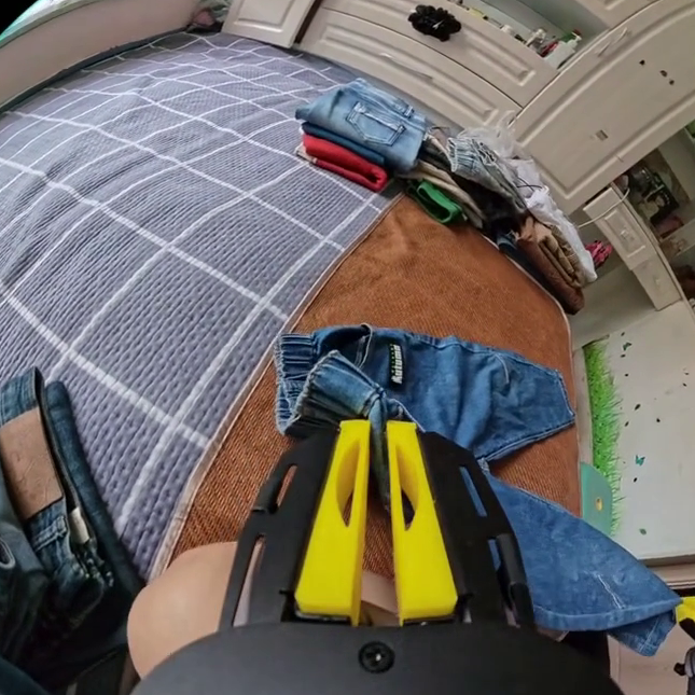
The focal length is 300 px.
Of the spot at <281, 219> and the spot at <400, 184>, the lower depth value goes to the spot at <281, 219>.
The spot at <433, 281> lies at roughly 25 inches from the camera.
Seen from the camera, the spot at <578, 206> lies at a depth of 48 inches.
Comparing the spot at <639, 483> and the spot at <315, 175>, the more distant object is the spot at <639, 483>.
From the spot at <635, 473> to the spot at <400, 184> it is 67 inches.
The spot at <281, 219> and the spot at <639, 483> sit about 73 inches from each other.
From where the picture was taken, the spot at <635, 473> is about 40 inches away.
